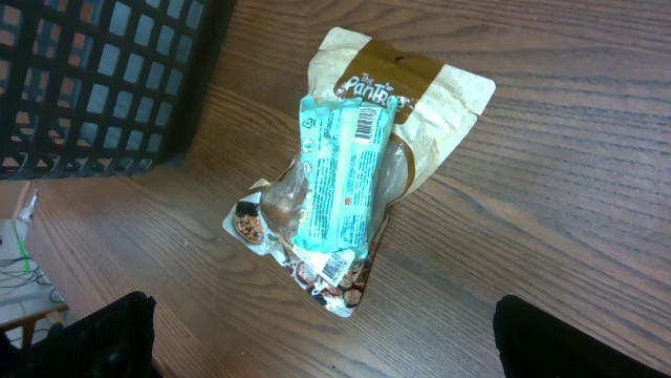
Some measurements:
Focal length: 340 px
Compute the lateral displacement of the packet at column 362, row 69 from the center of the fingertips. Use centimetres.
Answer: Right 2.3 centimetres
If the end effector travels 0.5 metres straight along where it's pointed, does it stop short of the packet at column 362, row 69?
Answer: No
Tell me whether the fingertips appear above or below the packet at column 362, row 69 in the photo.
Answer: Below
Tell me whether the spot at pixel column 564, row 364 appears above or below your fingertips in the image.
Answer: Below
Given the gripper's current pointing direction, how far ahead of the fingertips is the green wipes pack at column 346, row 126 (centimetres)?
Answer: Roughly 18.1 centimetres
